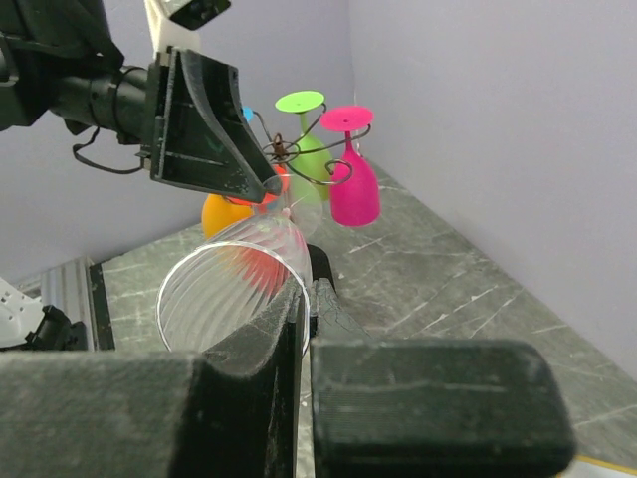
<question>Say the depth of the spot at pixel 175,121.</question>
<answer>30.0 cm.</answer>
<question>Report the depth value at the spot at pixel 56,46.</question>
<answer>29.7 cm.</answer>
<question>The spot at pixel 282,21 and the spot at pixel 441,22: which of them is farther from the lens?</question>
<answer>The spot at pixel 282,21.</answer>
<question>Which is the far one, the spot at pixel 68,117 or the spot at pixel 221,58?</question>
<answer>The spot at pixel 221,58.</answer>
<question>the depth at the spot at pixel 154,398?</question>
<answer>3.1 cm.</answer>
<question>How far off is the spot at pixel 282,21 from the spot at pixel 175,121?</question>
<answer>59.8 cm.</answer>
